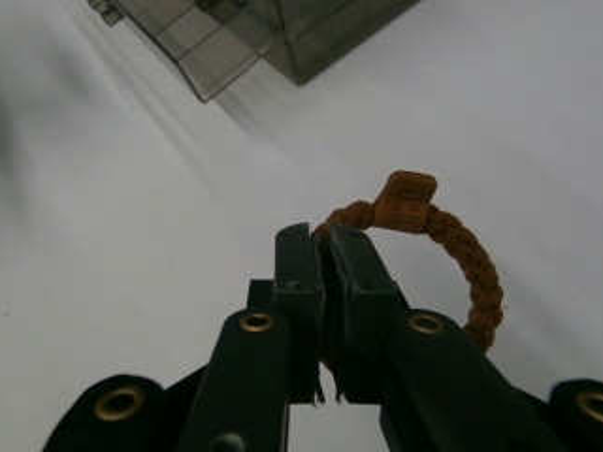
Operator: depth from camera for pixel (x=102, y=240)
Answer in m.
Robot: Approx. 0.243m
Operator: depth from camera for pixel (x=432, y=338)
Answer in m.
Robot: Approx. 0.067m
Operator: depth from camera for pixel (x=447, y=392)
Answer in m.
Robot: Approx. 0.055m
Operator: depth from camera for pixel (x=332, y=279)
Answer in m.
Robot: Approx. 0.086m
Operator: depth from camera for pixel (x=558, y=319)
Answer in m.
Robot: Approx. 0.178m
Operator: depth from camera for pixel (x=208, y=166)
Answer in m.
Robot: Approx. 0.252m
